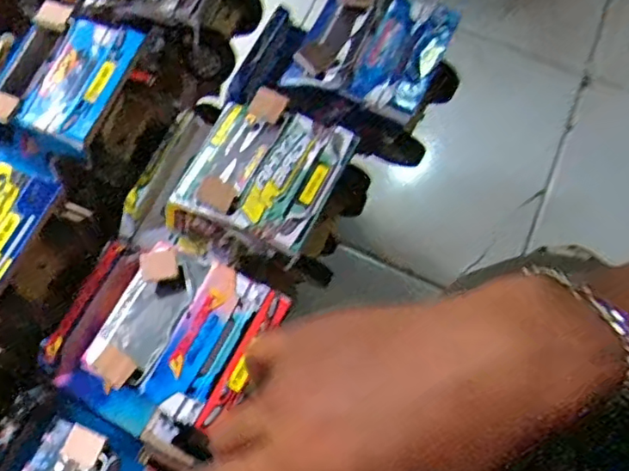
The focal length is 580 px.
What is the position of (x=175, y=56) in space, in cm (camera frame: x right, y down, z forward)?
(-12.0, -15.2, 49.4)

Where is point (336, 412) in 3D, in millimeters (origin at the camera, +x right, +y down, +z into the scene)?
(7, 65, 213)

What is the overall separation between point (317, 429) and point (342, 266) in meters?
0.568

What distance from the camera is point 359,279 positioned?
2.550 ft

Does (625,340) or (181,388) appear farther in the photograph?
(181,388)

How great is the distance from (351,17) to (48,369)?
35.4 centimetres

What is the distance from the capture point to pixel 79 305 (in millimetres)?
395

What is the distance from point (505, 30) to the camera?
91.1cm

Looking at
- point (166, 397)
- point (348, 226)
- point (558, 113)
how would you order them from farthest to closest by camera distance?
point (558, 113) > point (348, 226) > point (166, 397)

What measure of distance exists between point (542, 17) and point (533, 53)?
4.7 centimetres

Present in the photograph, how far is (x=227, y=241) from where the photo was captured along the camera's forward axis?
426mm

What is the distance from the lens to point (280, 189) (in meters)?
0.407

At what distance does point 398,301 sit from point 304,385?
564 mm

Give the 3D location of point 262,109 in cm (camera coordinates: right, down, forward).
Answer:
(-4.1, -9.0, 43.1)

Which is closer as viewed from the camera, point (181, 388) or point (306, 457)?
point (306, 457)

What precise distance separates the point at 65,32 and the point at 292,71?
0.569 ft

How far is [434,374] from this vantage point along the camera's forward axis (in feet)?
0.698

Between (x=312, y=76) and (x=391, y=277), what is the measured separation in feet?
1.205

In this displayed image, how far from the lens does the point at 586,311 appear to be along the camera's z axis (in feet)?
0.738

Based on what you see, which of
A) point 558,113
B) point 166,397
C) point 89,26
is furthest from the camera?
point 558,113

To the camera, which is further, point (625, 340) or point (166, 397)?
point (166, 397)

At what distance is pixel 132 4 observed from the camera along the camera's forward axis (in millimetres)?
444

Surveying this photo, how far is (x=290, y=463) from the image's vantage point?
21.5cm
